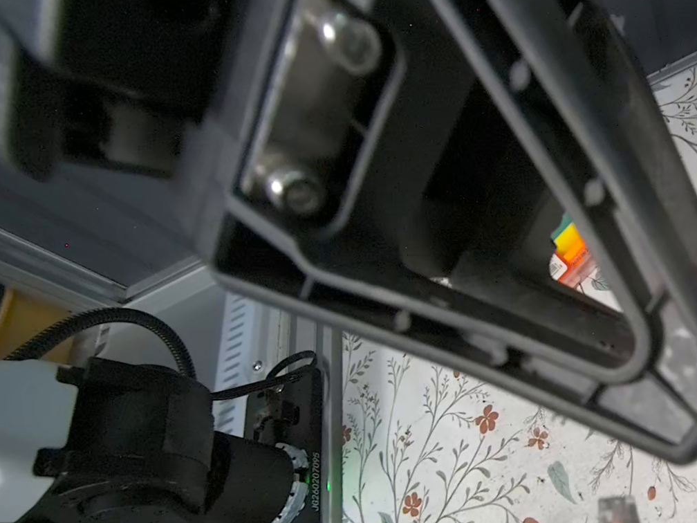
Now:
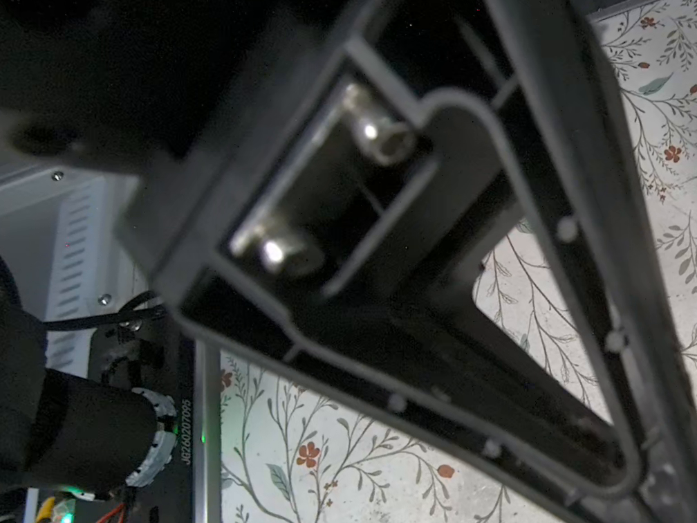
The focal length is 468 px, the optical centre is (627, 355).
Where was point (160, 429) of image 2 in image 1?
[296, 480]
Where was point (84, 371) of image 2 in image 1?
[241, 430]
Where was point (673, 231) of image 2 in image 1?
out of view
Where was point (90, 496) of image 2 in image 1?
out of view
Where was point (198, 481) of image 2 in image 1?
out of view
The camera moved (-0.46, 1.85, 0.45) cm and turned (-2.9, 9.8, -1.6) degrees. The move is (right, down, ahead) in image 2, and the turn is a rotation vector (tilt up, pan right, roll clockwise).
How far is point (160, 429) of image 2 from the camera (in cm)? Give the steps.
In image 1: (296, 480)
Lens distortion: small, but non-square pixels can throw off triangulation
Depth by eye ≈ 30.8 cm
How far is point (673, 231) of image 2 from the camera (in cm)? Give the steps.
In image 1: out of view, so can't triangulate
Depth by eye ≈ 33.9 cm
